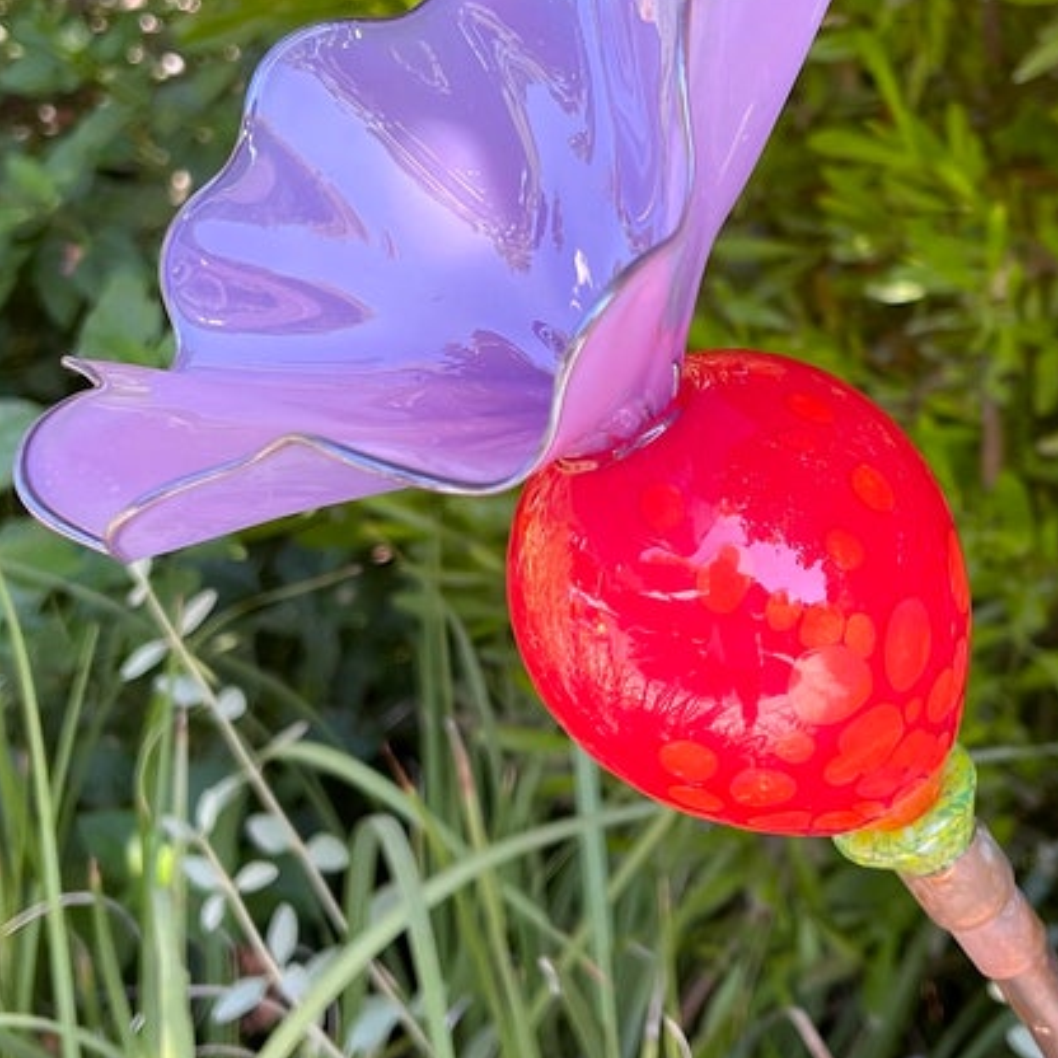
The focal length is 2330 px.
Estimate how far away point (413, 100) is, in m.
0.546
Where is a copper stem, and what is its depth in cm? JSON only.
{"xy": [1056, 1036], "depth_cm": 57.5}
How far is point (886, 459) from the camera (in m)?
0.526
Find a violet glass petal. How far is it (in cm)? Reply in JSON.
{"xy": [461, 225], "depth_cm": 54.2}
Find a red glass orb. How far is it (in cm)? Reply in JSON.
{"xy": [754, 606], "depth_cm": 50.5}
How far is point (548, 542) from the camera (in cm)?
52.5
